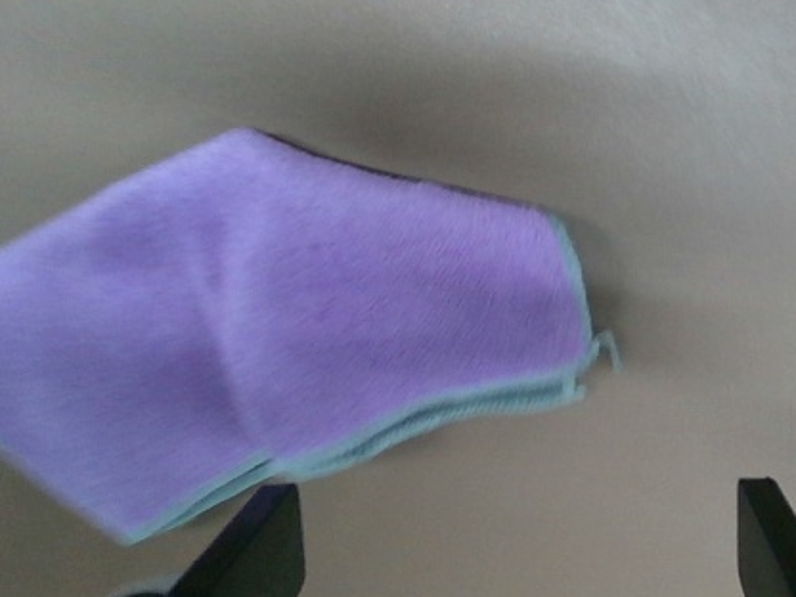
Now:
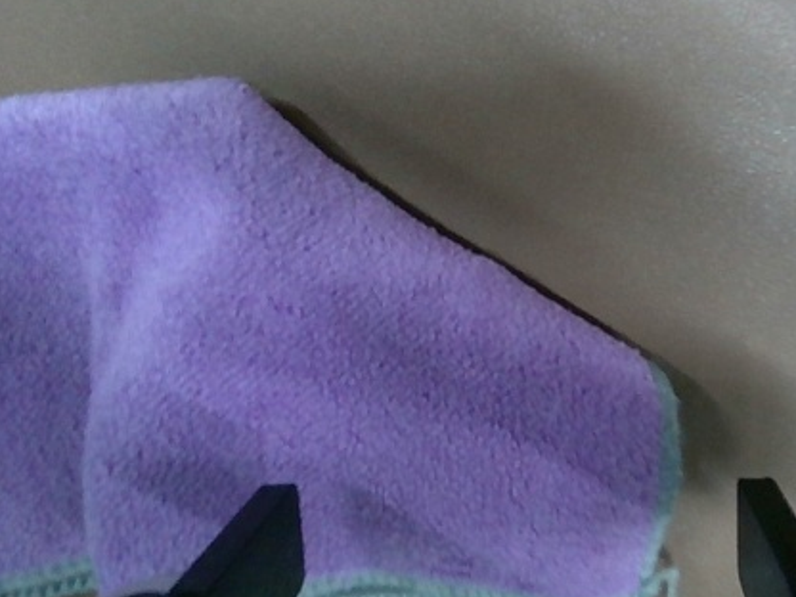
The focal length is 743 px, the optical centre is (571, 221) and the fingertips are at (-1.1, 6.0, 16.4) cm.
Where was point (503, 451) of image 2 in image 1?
[470, 288]
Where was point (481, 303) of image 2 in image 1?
[429, 207]
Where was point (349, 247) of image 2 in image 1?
[343, 198]
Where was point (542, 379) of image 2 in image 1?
[479, 238]
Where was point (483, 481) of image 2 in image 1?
[465, 311]
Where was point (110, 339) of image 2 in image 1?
[221, 308]
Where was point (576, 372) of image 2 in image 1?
[498, 229]
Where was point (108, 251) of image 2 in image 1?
[201, 257]
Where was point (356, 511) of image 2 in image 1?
[402, 358]
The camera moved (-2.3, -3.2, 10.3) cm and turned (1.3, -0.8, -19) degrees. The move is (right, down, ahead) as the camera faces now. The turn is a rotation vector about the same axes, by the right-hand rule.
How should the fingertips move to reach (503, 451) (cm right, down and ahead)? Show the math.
Match in image 1: (470, 288)
Lens distortion: small
Without the rotation = (470, 288) rotated by (-1.3, 0.8, 19) degrees = (461, 270)
Disparity in y = 270 − 451 = -181 px
Pixels from centre = 270 − 221 = 49 px
Depth = (focal length × move down − pixels from centre × move ahead) / disparity = (743 × (-3.2) − 49 × 10.3) / (-181) = (-2377.6 − 504.7) / (-181) = -2882.3 / (-181) = 15.9 cm
Right of the camera = (x − centre x) × depth / focal length = (503 − 571) × 15.9 / 743 = -1.5 cm
Down from the camera = (y − centre y) × depth / focal length = (451 − 221) × 15.9 / 743 = 4.9 cm
From the fingertips = (right, down, depth) − fingertips = (-1.5, 4.9, 15.9) − (-1.1, 6.0, 16.4) = (-0.4, -1.1, -0.5) cm
Between the fingers? maybe
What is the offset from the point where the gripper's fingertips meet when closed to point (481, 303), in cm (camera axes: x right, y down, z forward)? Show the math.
Match in image 1: (429, 207)
Lens distortion: small
Without the rotation = (429, 207) rotated by (-1.3, 0.8, 19) degrees = (449, 180)
Disparity in y = 180 − 303 = -123 px
Pixels from centre = 180 − 221 = -41 px
Depth = (focal length × move down − pixels from centre × move ahead) / disparity = (743 × (-3.2) − (-41) × 10.3) / (-123) = (-2377.6 − (-422.3)) / (-123) = -1955.3 / (-123) = 15.9 cm
Right of the camera = (x − centre x) × depth / focal length = (481 − 571) × 15.9 / 743 = -1.9 cm
Down from the camera = (y − centre y) × depth / focal length = (303 − 221) × 15.9 / 743 = 1.8 cm
From the fingertips = (right, down, depth) − fingertips = (-1.9, 1.8, 15.9) − (-1.1, 6.0, 16.4) = (-0.8, -4.2, -0.5) cm
Between the fingers? no
